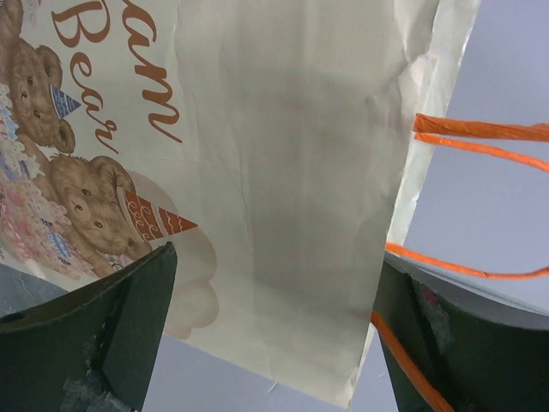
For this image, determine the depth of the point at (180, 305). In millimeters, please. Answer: 166 mm
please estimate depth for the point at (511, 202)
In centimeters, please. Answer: 57 cm
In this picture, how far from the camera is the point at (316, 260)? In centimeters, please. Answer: 12 cm
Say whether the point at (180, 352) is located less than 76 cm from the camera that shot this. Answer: Yes
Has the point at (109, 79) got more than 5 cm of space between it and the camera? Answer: Yes
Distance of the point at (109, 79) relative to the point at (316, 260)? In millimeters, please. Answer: 104 mm
